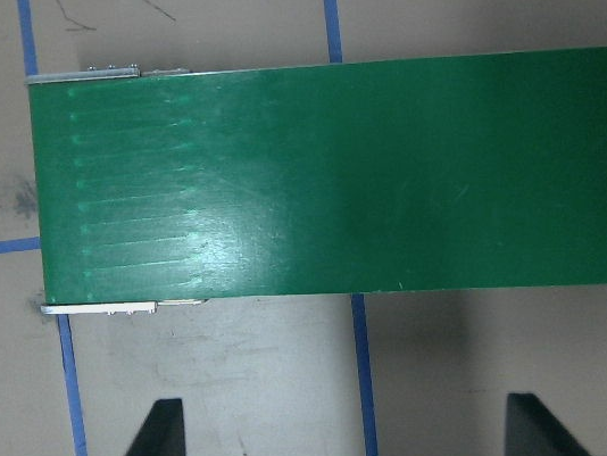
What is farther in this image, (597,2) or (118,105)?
(597,2)

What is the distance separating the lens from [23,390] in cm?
44.1

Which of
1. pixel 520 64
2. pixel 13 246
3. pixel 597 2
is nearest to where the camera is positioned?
pixel 520 64

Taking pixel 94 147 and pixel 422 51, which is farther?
pixel 422 51

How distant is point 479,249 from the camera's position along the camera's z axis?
343 millimetres

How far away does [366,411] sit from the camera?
16.74 inches

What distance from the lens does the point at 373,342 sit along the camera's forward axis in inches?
16.55

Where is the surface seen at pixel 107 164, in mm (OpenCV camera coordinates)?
(-132, -43, 352)

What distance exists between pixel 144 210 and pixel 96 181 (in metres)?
0.039

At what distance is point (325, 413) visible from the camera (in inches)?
16.82

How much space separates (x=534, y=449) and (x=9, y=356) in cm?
43.6

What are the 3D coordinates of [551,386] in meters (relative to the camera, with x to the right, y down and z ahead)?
(0.195, 0.124, 0.416)

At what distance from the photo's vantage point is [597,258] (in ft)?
1.117

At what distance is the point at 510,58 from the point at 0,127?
0.390 m

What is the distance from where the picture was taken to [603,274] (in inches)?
13.43

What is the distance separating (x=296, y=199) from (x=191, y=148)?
7.8 centimetres

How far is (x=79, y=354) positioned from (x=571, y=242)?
38.2 centimetres

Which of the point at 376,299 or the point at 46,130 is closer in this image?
the point at 46,130

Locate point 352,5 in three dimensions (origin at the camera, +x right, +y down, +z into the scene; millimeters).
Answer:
(38, -171, 400)

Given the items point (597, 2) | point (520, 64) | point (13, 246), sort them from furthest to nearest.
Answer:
point (13, 246)
point (597, 2)
point (520, 64)

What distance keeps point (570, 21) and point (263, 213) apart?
0.274m

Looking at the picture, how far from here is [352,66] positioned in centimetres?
33.8

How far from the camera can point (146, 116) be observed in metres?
0.348
